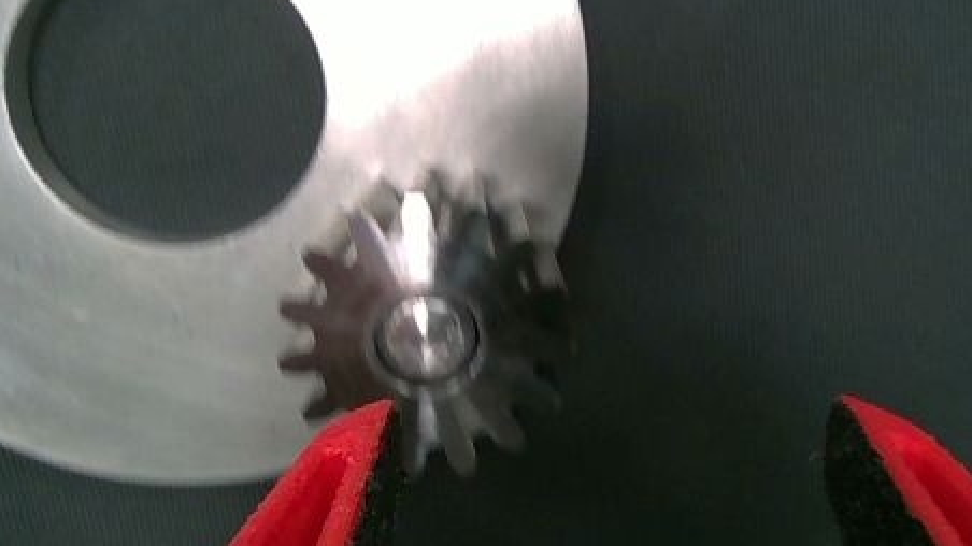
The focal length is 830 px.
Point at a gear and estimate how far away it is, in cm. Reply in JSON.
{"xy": [439, 314], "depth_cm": 11.4}
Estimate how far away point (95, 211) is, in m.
0.143
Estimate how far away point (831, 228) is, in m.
0.155
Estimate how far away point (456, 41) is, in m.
0.138
